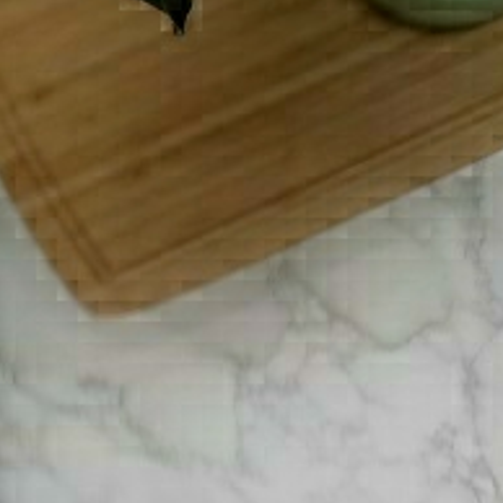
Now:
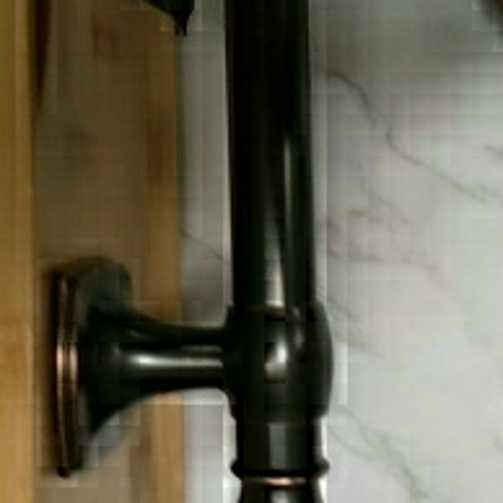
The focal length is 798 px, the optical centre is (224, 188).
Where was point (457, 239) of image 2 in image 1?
[63, 451]
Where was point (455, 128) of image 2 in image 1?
[55, 374]
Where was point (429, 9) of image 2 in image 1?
[33, 295]
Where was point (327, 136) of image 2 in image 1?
out of view
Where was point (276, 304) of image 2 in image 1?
out of view
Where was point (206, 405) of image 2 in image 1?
out of view
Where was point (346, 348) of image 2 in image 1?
out of view
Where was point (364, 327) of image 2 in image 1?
out of view
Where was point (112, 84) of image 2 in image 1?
out of view
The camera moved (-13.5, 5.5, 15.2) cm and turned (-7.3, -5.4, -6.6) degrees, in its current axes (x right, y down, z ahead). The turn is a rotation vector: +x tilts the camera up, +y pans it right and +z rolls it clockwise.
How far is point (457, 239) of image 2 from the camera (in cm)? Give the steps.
Same point in image 1: (63, 451)
Lens distortion: small
Without the rotation = (63, 451) rotated by (7.3, 5.4, 6.6) degrees = (122, 324)
Parallax in x = 122 - 457 = -335 px
Pixels from centre = 122 - 224 = -102 px
Depth = (focal length * move right - pixels from centre * move ahead) / parallax = (798 * (-13.5) - (-102) * 15.2) / (-335) = (-10773 - (-1550.4)) / (-335) = -9222.6 / (-335) = 27.5 cm
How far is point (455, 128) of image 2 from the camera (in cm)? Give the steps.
Same point in image 1: (55, 374)
Lens distortion: small
Without the rotation = (55, 374) rotated by (7.3, 5.4, 6.6) degrees = (121, 252)
Parallax in x = 121 - 455 = -334 px
Pixels from centre = 121 - 224 = -103 px
Depth = (focal length * move right - pixels from centre * move ahead) / parallax = (798 * (-13.5) - (-103) * 15.2) / (-334) = (-10773 - (-1565.6)) / (-334) = -9207.4 / (-334) = 27.6 cm
